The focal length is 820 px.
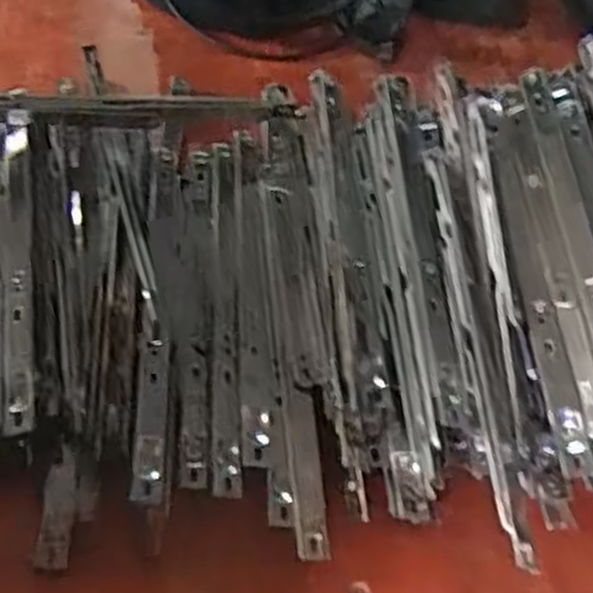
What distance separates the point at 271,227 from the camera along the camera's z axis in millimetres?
618

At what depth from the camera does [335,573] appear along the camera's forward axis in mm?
504

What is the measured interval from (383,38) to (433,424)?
1.526 feet

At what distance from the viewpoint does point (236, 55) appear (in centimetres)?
81.9

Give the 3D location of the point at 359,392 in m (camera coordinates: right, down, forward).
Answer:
(0.039, 0.061, 0.531)

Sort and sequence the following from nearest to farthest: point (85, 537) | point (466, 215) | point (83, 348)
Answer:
point (85, 537) → point (83, 348) → point (466, 215)

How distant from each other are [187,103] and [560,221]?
285 mm

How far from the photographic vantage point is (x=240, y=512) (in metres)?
0.50

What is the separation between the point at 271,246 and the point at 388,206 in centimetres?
9.2

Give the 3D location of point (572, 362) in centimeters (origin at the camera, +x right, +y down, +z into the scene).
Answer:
(17.1, 4.1, 53.9)

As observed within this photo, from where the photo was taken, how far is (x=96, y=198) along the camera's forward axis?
24.12 inches

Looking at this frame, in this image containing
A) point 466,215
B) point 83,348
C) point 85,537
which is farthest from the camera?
point 466,215

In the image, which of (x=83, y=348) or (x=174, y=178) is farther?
(x=174, y=178)

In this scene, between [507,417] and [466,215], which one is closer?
[507,417]

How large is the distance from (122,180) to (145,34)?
276 mm

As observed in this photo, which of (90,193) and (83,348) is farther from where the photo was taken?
(90,193)

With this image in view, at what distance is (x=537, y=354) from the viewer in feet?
1.81

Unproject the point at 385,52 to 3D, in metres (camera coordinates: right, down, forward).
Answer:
(0.087, -0.246, 0.833)

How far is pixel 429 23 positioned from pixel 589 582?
1.855ft

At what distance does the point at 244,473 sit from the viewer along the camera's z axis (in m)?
0.51

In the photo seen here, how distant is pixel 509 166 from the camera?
621 mm

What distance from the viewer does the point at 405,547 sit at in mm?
524

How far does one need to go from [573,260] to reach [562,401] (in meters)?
0.10
